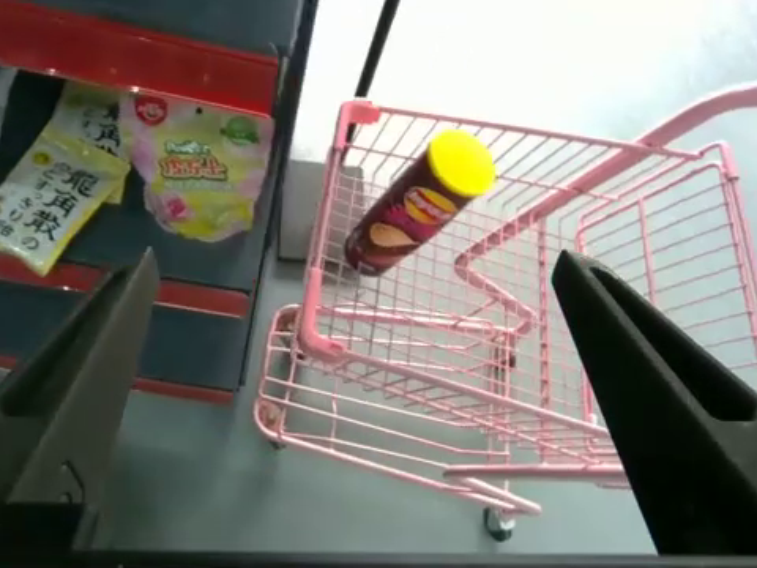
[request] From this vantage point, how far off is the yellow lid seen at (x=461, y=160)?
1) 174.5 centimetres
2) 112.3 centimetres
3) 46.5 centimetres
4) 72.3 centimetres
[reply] 3)
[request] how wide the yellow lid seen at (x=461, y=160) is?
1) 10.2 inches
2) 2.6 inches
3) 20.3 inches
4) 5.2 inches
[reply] 2)
